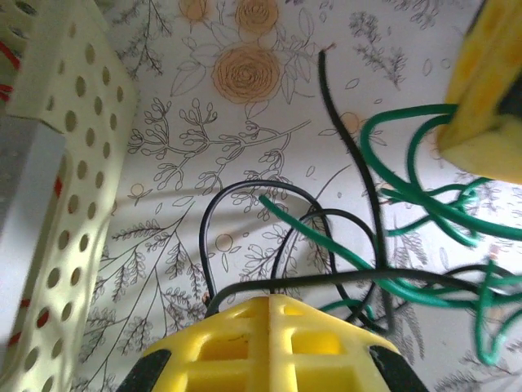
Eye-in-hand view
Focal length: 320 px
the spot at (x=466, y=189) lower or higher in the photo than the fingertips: Higher.
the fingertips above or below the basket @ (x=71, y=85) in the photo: Below.
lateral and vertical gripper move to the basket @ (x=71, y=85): 72 millimetres to the left and 58 millimetres up.
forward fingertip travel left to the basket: 50 millimetres.
